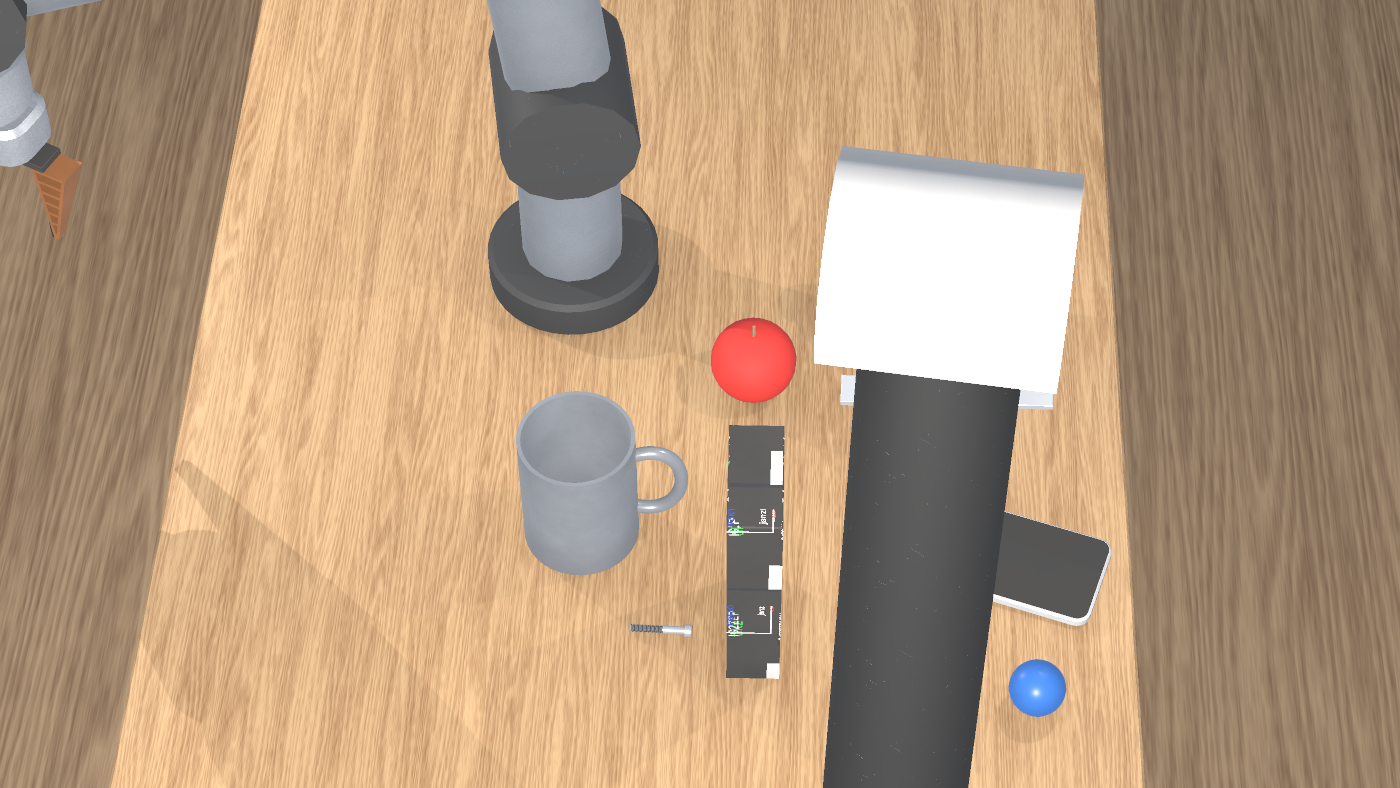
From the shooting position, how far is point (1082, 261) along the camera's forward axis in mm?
2243

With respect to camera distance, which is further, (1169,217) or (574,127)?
(1169,217)

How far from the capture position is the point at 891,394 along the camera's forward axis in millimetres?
1288

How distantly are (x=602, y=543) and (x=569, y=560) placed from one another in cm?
3.0

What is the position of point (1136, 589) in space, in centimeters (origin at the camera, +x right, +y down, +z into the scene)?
(43.2, 19.3, 281.1)

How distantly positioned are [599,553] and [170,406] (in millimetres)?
1039

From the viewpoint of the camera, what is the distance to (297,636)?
79.92 inches

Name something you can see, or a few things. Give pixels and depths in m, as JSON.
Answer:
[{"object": "ball", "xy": [1037, 688], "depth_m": 1.956}, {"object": "bolt", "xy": [664, 629], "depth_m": 2.023}]

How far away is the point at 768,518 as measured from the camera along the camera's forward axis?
186.5 centimetres

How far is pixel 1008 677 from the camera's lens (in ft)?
6.577

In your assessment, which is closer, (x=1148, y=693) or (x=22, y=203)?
(x=1148, y=693)

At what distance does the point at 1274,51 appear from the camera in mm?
3269

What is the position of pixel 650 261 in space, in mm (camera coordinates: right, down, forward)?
(-38, -103, 2201)

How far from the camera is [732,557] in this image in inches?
74.33

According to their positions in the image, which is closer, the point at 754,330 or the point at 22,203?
the point at 754,330

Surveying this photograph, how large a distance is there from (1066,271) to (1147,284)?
186.1 centimetres

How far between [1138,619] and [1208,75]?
757 mm

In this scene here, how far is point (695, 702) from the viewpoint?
1994mm
